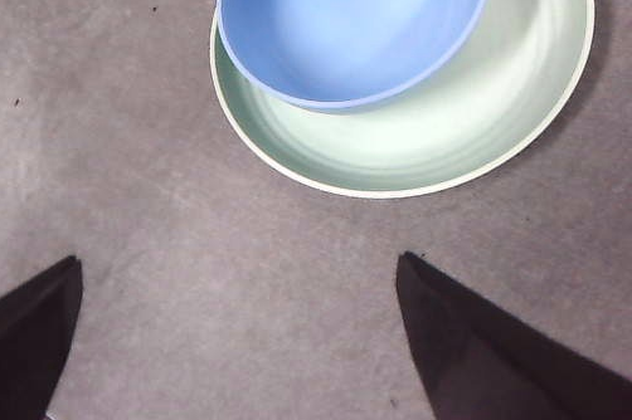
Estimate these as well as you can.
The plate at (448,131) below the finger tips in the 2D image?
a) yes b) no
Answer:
b
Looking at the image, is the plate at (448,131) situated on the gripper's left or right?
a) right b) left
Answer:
a
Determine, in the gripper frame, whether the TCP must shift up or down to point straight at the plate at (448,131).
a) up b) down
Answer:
b
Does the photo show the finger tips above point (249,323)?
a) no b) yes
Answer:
b
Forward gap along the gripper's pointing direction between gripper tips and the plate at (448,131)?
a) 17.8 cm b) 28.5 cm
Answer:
a
